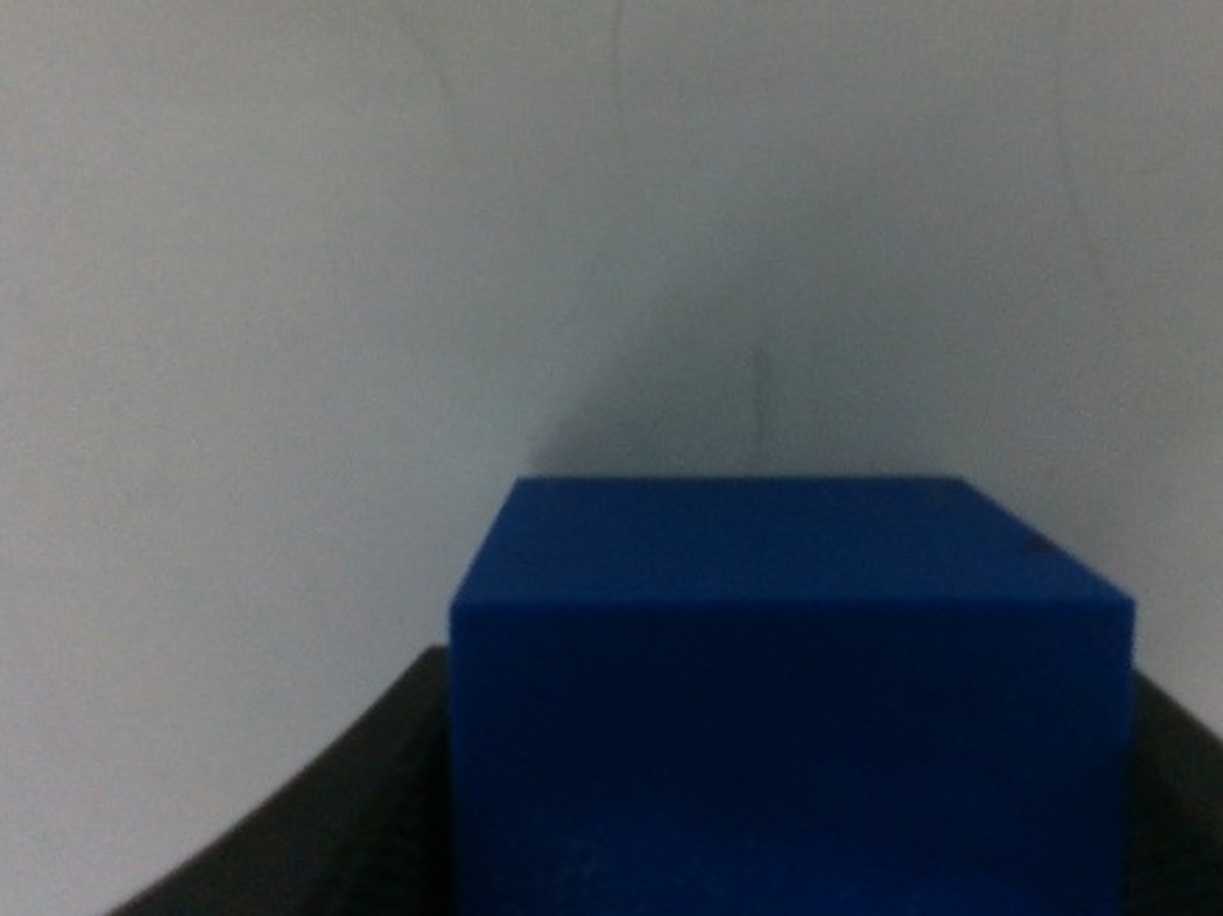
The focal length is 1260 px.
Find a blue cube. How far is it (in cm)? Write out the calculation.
Location: (794, 668)
Endpoints: (453, 700), (1129, 700)
Apparent size = 1129 - 453 = 676 px
True size ≈ 5.2 cm
Depth = focal length · true size / apparent size = 1260 · 5.2 / 676 = 9.7 cm
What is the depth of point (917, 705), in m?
0.10
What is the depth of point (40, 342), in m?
0.14
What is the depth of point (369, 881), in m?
0.09
